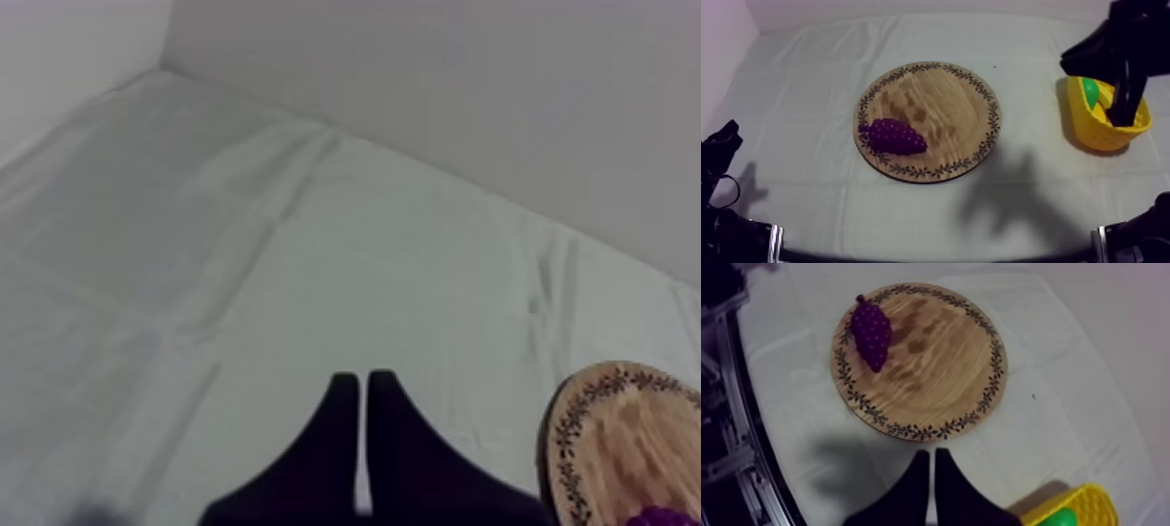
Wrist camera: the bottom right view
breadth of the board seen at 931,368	30.1 centimeters.
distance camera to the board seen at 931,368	45.3 centimeters.
